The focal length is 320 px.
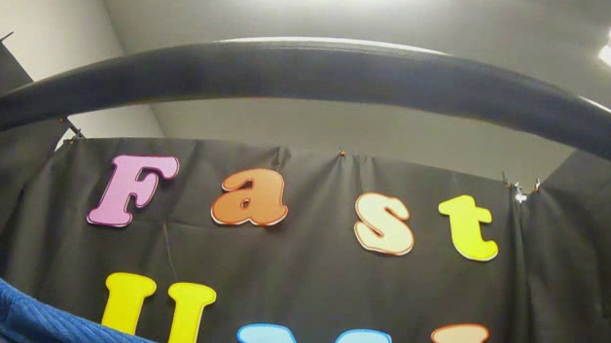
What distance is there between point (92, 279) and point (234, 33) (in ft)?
5.860

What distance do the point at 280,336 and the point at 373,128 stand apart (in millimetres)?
1995

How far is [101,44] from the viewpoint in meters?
1.705

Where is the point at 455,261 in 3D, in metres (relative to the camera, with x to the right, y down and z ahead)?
(0.429, 0.262, 0.770)

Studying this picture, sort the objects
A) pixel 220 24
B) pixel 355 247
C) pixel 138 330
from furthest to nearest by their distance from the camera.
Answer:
1. pixel 220 24
2. pixel 355 247
3. pixel 138 330

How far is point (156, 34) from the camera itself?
1.778 metres

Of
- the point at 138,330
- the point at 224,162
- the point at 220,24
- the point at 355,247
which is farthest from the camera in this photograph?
the point at 220,24

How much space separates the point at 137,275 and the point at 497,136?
2.480m

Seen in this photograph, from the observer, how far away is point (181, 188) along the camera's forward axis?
0.895 metres

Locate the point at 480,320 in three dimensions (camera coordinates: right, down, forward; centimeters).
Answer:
(47.0, 39.9, 63.0)

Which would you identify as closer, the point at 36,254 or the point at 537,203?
the point at 36,254

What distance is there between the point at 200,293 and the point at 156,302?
0.382 feet

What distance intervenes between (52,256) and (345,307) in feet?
2.785

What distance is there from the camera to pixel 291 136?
2497mm

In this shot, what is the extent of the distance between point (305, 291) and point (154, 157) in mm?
711

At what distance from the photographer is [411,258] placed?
766mm

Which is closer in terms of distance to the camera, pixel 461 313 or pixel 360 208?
pixel 461 313

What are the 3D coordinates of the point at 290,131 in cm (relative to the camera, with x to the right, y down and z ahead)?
(-11.4, -36.3, 245.8)

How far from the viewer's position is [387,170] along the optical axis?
1.034 m

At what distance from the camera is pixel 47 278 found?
0.604m

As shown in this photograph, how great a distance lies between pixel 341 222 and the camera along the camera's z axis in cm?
84.3

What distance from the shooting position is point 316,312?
0.630 metres

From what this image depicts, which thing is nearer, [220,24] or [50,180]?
[50,180]
